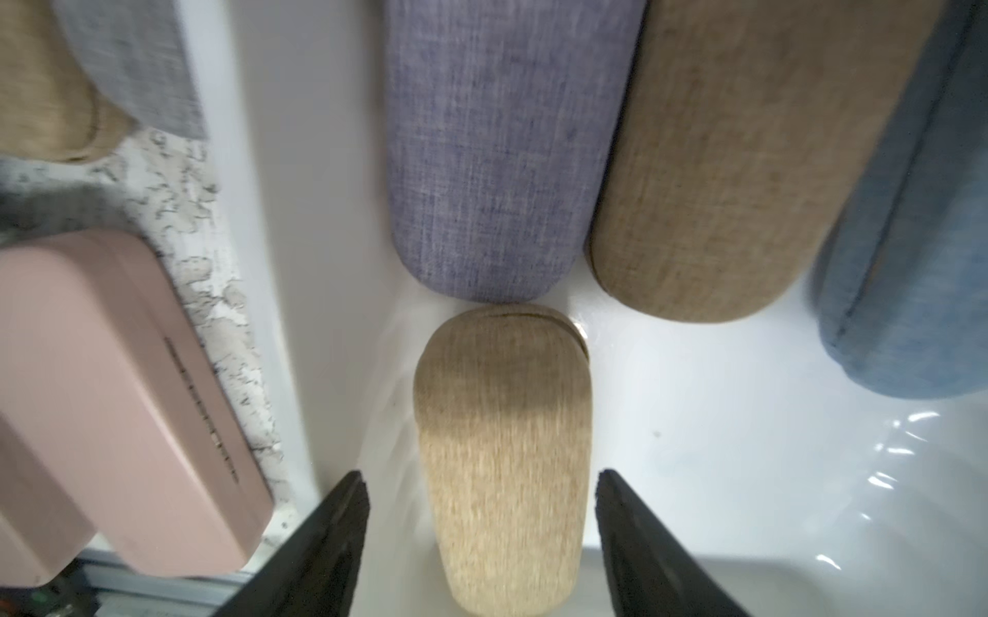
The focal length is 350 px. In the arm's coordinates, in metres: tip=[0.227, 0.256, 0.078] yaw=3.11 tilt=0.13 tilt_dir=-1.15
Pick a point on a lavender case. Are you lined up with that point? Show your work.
Lavender case: pixel (498, 149)
Going straight down, the gripper lands at: (489, 436)
Gap right in the picture ~ 0.000 m
Gap up in the picture ~ 0.084 m
Picture right, in the arm's axes = (cos(yaw), sin(yaw)) = (cos(3.11), sin(3.11)) = (-1.000, 0.032)
Picture up, in the arm's axes = (-sin(yaw), cos(yaw)) = (-0.032, -1.000)
Move = gap right * picture right + gap up * picture up = 0.000 * (-1.000, 0.032) + 0.084 * (-0.032, -1.000) = (-0.003, -0.084) m
New position = tip + move = (0.227, 0.256) + (-0.003, -0.084) = (0.224, 0.172) m
Length of the move = sqrt((-0.003)**2 + (-0.084)**2) = 0.084 m
Lined up (within 0.02 m)? 0.084 >= 0.02, so no
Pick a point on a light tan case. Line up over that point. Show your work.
Light tan case: pixel (502, 454)
Going straight down, the gripper lands at: (489, 436)
Gap right in the picture ~ 0.004 m
Gap up in the picture ~ -0.007 m
Picture right, in the arm's axes = (cos(yaw), sin(yaw)) = (cos(3.11), sin(3.11)) = (-1.000, 0.032)
Picture up, in the arm's axes = (-sin(yaw), cos(yaw)) = (-0.032, -1.000)
Move = gap right * picture right + gap up * picture up = 0.004 * (-1.000, 0.032) + (-0.007) * (-0.032, -1.000) = (-0.004, 0.007) m
New position = tip + move = (0.227, 0.256) + (-0.004, 0.007) = (0.223, 0.263) m
Length of the move = sqrt((-0.004)**2 + 0.007**2) = 0.008 m
Lined up before the move (within 0.02 m)? 0.008 < 0.02, so yes
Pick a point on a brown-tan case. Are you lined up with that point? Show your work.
Brown-tan case: pixel (748, 160)
Going straight down, the gripper lands at: (489, 436)
Gap right in the picture ~ 0.061 m
Gap up in the picture ~ 0.082 m
Picture right, in the arm's axes = (cos(yaw), sin(yaw)) = (cos(3.11), sin(3.11)) = (-1.000, 0.032)
Picture up, in the arm's axes = (-sin(yaw), cos(yaw)) = (-0.032, -1.000)
Move = gap right * picture right + gap up * picture up = 0.061 * (-1.000, 0.032) + 0.082 * (-0.032, -1.000) = (-0.064, -0.080) m
New position = tip + move = (0.227, 0.256) + (-0.064, -0.080) = (0.163, 0.176) m
Length of the move = sqrt((-0.064)**2 + (-0.080)**2) = 0.102 m
Lined up (within 0.02 m)? 0.102 >= 0.02, so no
